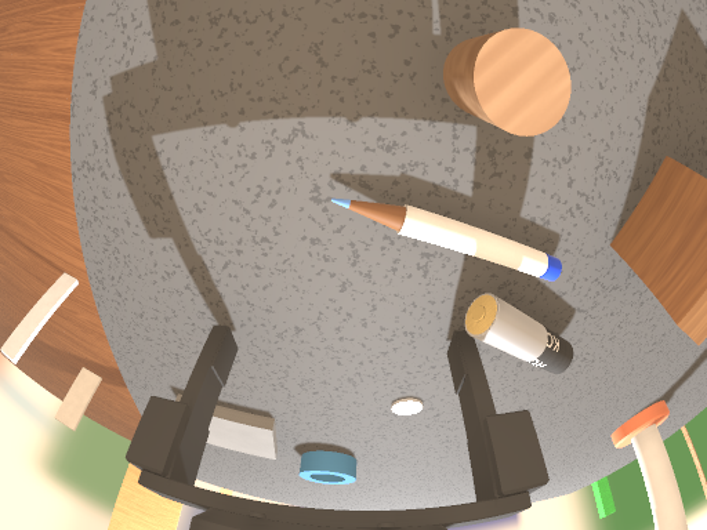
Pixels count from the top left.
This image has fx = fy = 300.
Of the two, the tile at pixel 242,432 and the coin at pixel 406,406, the one nearest the camera is the coin.
The camera depth at the cylinder at pixel 510,80 is 2 in.
The camera's distance to the pen at pixel 459,236 comes out to 4 in.
